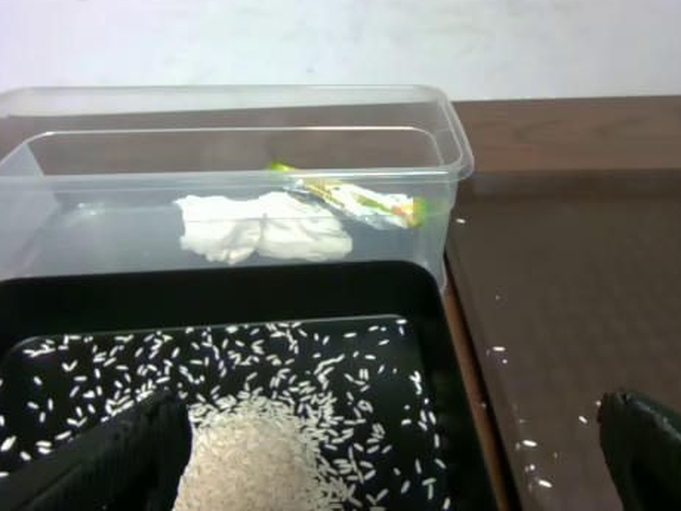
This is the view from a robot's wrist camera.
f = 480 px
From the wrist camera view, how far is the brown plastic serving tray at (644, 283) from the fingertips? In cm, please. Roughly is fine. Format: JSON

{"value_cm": 32}

